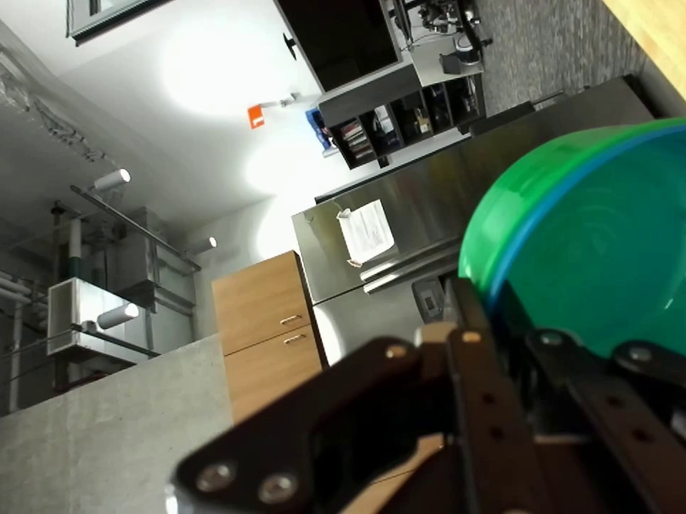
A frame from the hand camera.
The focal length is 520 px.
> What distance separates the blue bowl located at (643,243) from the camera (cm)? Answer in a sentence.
Seen from the camera, the blue bowl located at (643,243) lies at a depth of 20 cm.
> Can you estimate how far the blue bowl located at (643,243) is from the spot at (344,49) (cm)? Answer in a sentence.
In the real scene, the spot at (344,49) and the blue bowl located at (643,243) are separated by 479 cm, point to point.
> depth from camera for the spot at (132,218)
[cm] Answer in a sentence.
The depth of the spot at (132,218) is 535 cm.
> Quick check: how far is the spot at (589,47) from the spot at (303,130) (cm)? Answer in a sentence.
distance from the spot at (589,47) to the spot at (303,130) is roughly 311 cm
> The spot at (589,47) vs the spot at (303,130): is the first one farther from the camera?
no
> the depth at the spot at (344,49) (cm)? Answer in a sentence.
The distance between the lens and the spot at (344,49) is 463 cm.
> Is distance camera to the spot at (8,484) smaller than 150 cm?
no
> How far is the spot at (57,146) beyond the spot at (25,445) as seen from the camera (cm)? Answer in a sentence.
Seen from the camera, the spot at (57,146) lies further off than the spot at (25,445) by about 126 cm.
